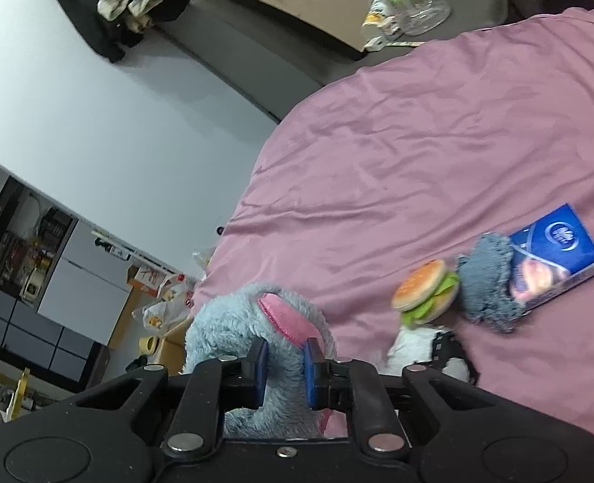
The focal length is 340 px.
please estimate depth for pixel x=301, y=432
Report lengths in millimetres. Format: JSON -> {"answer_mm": 137}
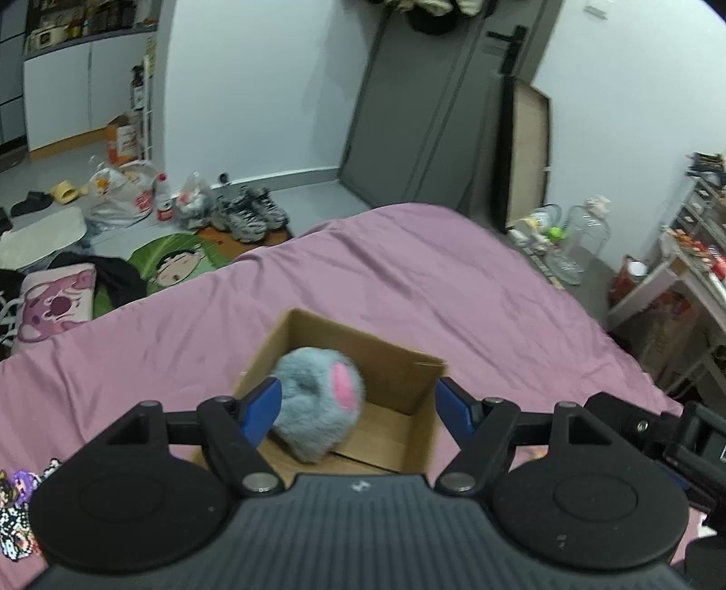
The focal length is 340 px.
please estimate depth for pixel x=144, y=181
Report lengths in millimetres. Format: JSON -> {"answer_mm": 1057}
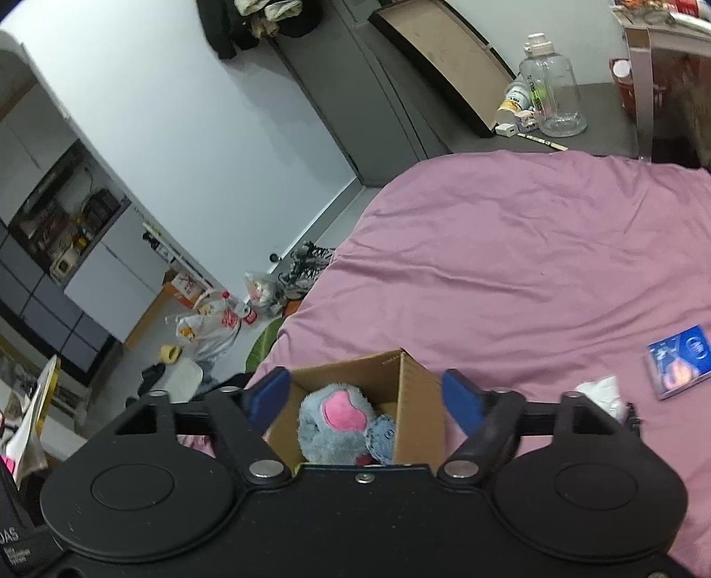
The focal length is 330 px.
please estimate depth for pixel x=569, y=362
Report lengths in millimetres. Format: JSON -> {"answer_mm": 265}
